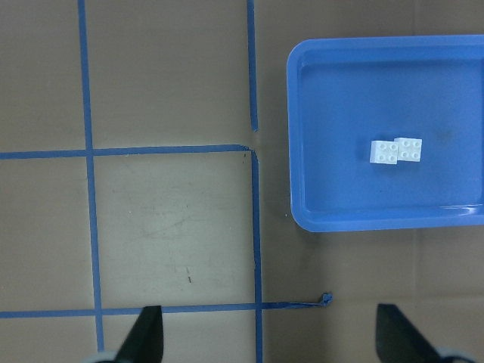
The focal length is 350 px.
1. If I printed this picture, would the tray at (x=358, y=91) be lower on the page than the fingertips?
No.
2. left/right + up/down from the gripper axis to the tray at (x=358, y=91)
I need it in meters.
To center the tray at (x=358, y=91) on the tool axis, the gripper moves 0.155 m to the right and 0.153 m up.
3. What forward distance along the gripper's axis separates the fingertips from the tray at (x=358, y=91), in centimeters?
Close to 36.7 cm.
